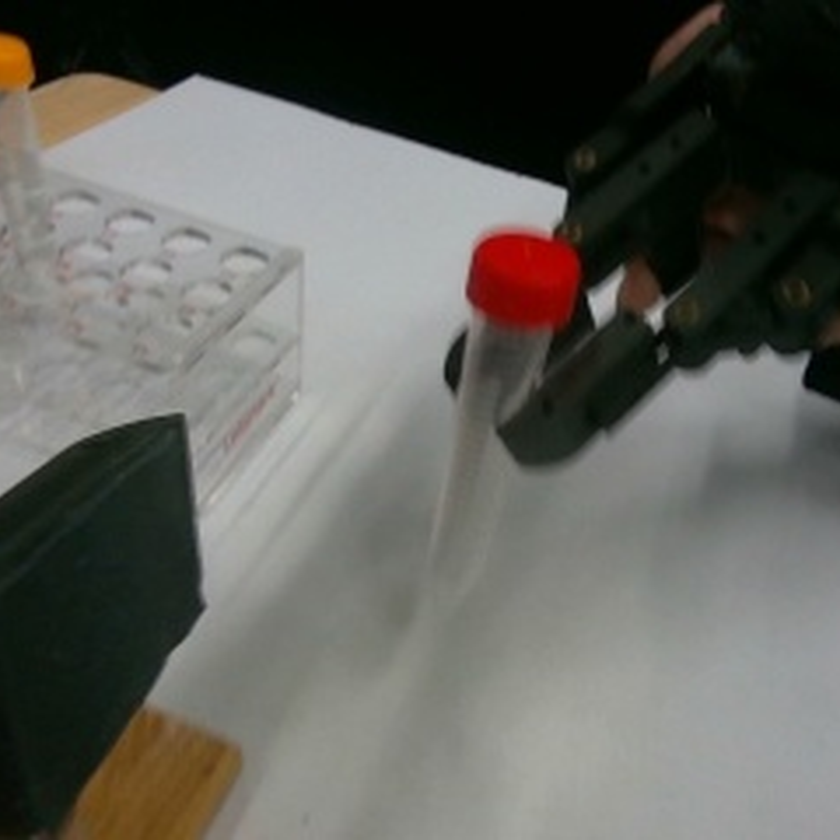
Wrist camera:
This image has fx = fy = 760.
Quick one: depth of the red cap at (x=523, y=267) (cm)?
About 14.2 cm from the camera.
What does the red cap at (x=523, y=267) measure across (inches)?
Around 0.8 in across.
